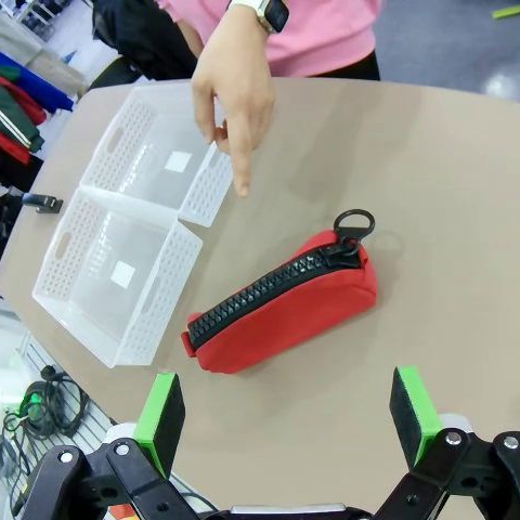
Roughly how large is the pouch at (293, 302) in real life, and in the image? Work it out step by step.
Actual size ~ 20.4 cm
Opposite edges: (201, 365), (367, 253)
Size in the image = sqrt((367 - 201)**2 + (365 - 253)**2) = 200 px
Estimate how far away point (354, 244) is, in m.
0.362
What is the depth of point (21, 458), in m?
0.769
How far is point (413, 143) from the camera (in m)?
0.450
